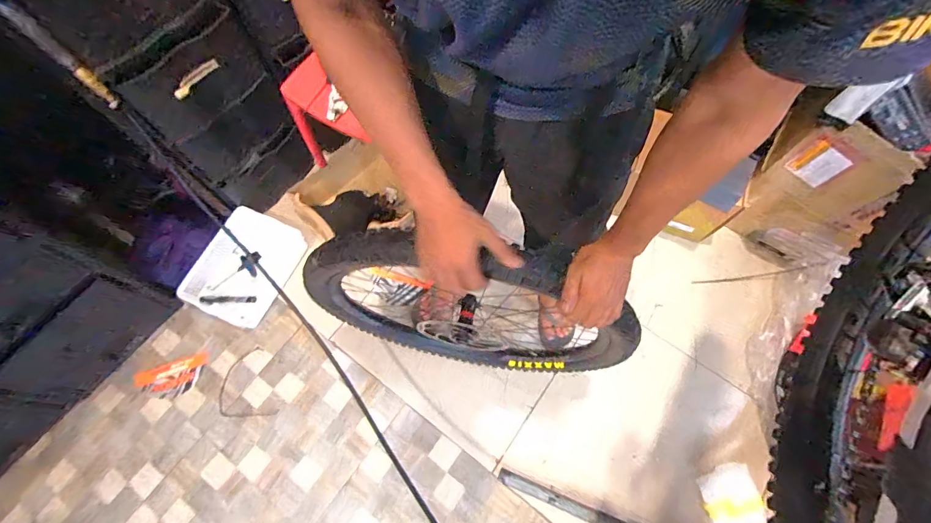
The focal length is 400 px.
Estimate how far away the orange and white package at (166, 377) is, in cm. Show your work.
Edge pixels: (134, 384), (207, 359)
True size: about 22.8 cm
Size in pixels = sqrt((207 - 134)^2 + (384 - 359)^2) = 77 px
Depth = focal length * true size / size in pixels = 400 * 22.8 / 77 = 118.4 cm
